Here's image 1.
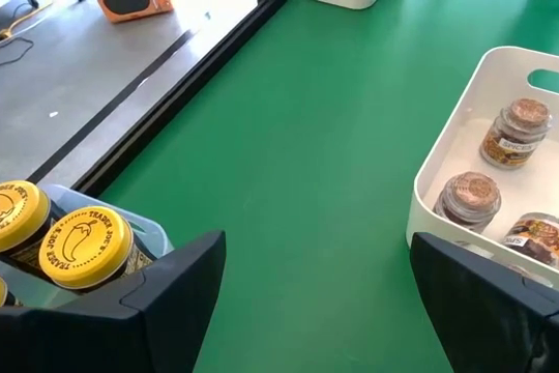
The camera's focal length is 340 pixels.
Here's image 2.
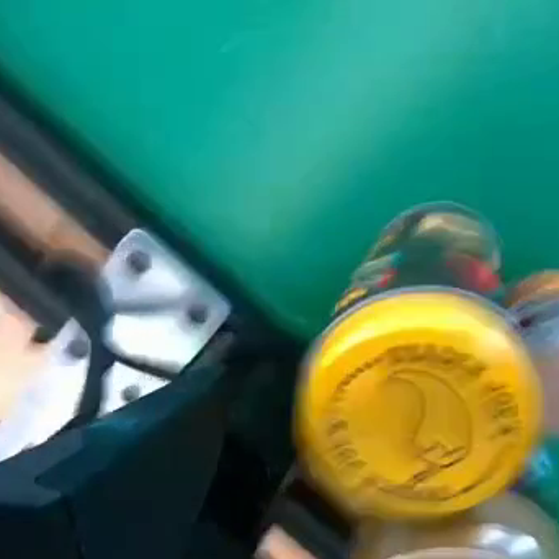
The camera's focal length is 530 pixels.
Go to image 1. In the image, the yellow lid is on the left.
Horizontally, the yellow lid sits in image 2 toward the right.
